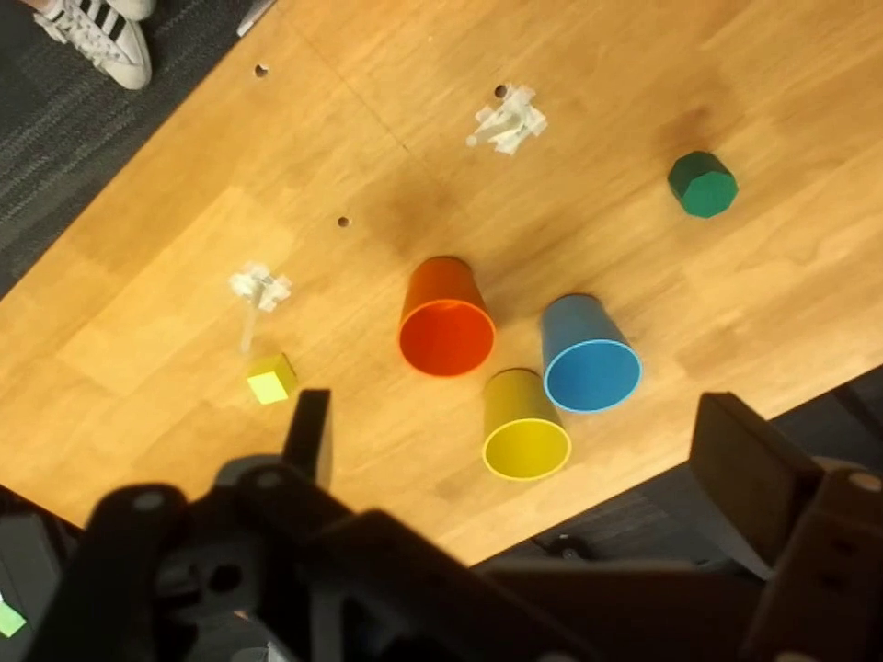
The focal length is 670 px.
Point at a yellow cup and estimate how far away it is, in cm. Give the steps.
Position in the image: (530, 444)
Edges: (527, 370), (527, 480)
Apparent span = 480 − 370 = 110 px
Real span ≈ 10.1 cm
Depth = focal length × real span / apparent span = 670 × 10.1 / 110 = 61.5 cm
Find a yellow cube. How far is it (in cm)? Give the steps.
Position in the image: (272, 378)
Edges: (250, 387), (293, 372)
Apparent span = √((293 − 250)² + (387 − 372)²) = 46 px
Real span ≈ 4.2 cm
Depth = focal length × real span / apparent span = 670 × 4.2 / 46 = 61.2 cm
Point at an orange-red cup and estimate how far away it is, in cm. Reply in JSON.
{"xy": [448, 327], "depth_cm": 57.1}
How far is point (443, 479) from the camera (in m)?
0.75
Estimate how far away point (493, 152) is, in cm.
52.2
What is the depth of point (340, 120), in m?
0.51
